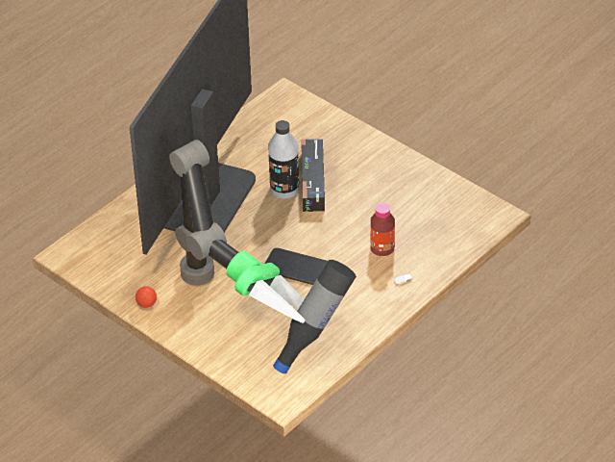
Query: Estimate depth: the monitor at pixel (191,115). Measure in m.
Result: 4.01
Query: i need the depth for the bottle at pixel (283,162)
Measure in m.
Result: 4.13
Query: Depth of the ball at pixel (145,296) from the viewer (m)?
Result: 3.95
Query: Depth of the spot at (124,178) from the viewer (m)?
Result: 5.24
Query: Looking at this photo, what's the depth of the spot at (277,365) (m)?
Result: 3.74
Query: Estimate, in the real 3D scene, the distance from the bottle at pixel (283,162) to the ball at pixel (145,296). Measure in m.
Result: 0.42
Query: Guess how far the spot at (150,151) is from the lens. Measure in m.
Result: 3.85
